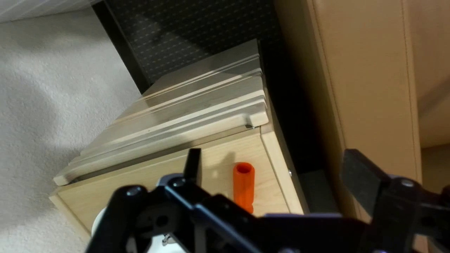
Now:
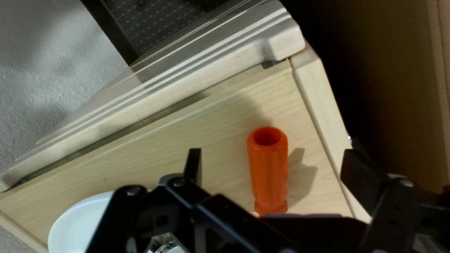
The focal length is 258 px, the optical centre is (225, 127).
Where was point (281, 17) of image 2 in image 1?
[258, 99]
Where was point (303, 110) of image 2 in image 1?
[264, 155]
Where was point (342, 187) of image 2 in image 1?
[286, 201]
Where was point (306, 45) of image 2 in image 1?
[269, 121]
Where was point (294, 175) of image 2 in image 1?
[258, 191]
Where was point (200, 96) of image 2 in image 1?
[208, 139]
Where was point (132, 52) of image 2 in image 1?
[143, 79]
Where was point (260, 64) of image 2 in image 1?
[244, 125]
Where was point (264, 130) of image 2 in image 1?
[243, 164]
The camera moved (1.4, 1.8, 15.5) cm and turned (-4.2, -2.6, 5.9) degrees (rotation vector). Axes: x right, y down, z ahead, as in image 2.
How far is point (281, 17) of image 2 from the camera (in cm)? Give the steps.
Match in image 1: (258, 99)
Lens distortion: small
Without the rotation = (258, 99) rotated by (4.2, 2.6, -5.9) degrees = (266, 76)
Shift in y = 76 - 17 = 59 px
Pixels from centre = 76 - 127 = -51 px
Depth = (focal length × move down - pixels from centre × move ahead) / shift = (258 × 1.8 - (-51) × 15.5) / 59 = (464.4 - (-790.5)) / 59 = 1254.9 / 59 = 21.3 cm
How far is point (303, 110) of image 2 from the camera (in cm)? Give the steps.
Match in image 1: (264, 155)
Lens distortion: small
Without the rotation = (264, 155) rotated by (4.2, 2.6, -5.9) degrees = (278, 131)
Shift in x = 278 - 303 = -25 px
Pixels from centre = 278 - 225 = 53 px
Depth = (focal length × move right - pixels from centre × move ahead) / shift = (258 × 1.4 - 53 × 15.5) / (-25) = (361.2 - 821.5) / (-25) = -460.3 / (-25) = 18.4 cm
